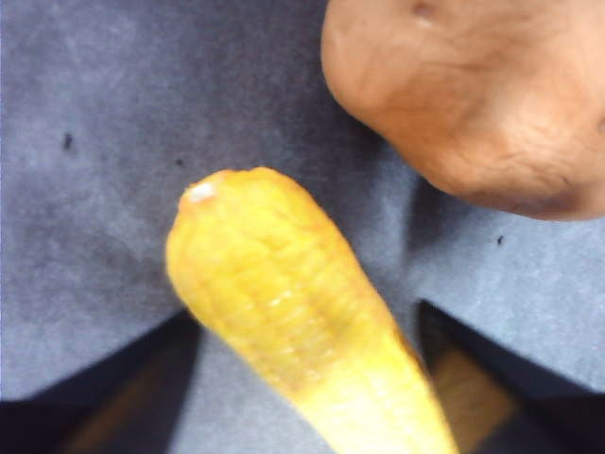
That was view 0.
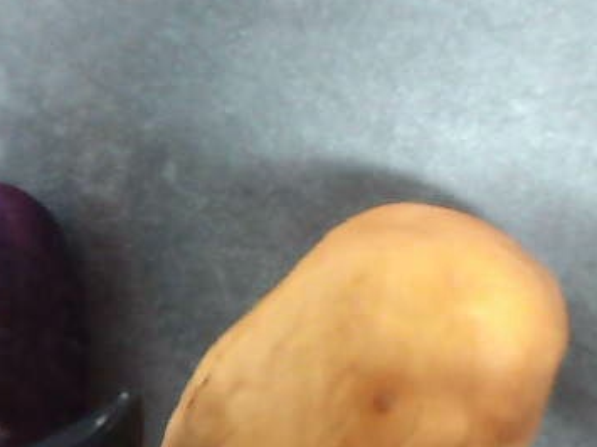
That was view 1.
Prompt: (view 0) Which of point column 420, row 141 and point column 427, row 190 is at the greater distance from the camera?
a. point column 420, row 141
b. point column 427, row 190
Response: b

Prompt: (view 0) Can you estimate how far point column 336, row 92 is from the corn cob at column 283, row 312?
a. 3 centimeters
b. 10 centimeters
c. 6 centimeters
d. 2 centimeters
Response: c

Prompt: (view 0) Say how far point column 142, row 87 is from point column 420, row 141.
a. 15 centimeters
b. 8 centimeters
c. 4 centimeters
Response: b

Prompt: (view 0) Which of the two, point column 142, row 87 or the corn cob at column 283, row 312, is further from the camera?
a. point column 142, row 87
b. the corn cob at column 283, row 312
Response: a

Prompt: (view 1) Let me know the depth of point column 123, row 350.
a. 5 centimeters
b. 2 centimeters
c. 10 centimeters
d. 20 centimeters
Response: d

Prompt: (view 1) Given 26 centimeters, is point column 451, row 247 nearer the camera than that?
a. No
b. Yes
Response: b

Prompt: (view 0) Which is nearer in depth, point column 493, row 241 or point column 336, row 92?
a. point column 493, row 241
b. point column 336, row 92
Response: b

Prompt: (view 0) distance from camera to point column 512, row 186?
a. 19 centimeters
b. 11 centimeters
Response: b

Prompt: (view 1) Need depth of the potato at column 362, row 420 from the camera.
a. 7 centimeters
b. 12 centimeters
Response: b

